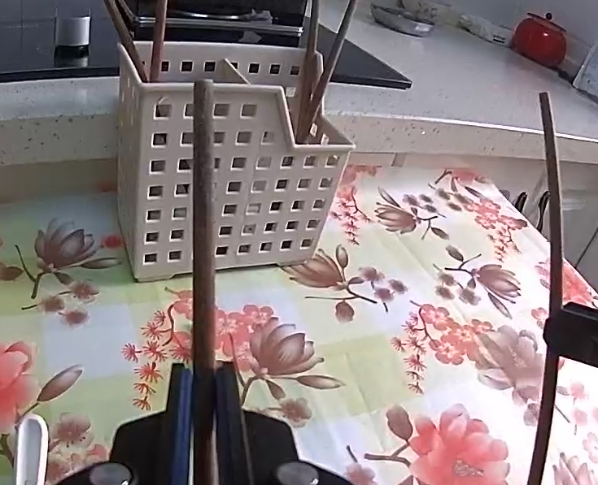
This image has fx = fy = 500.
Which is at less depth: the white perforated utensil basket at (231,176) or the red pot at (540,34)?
That's the white perforated utensil basket.
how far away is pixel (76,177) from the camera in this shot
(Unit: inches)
Maybe 14.1 inches.
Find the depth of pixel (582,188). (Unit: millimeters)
The depth is 748 millimeters.
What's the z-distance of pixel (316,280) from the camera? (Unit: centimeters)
It's 38.1 centimeters away.
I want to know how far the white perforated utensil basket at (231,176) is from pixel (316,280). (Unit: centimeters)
The distance is about 11.6 centimeters.
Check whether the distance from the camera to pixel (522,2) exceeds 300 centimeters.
nope
